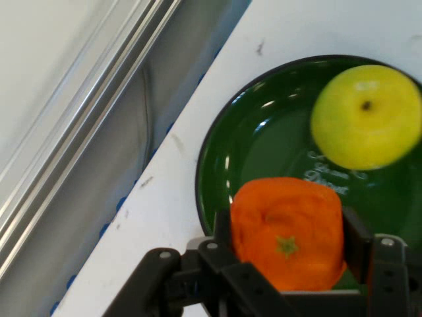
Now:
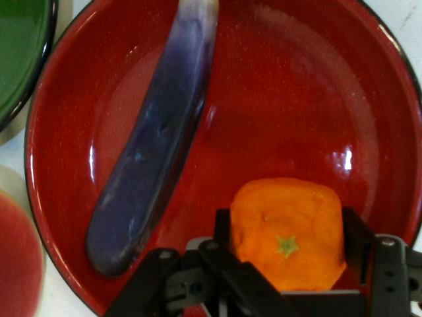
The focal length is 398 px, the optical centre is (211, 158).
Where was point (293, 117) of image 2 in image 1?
out of view
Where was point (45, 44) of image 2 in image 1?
out of view
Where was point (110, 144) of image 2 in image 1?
out of view
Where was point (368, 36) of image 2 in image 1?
out of view
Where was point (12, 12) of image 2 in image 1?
[395, 198]
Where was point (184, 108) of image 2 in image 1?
out of view
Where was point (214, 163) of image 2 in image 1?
out of view
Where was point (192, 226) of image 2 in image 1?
out of view
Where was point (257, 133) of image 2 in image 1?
out of view
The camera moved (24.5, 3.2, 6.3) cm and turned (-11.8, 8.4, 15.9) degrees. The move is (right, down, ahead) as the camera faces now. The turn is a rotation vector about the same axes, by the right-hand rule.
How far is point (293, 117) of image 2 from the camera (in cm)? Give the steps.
Match in image 1: out of view, so can't triangulate
Depth ≈ 26.3 cm
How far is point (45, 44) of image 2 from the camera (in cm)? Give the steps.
Match in image 1: out of view, so can't triangulate
Depth ≈ 26.7 cm
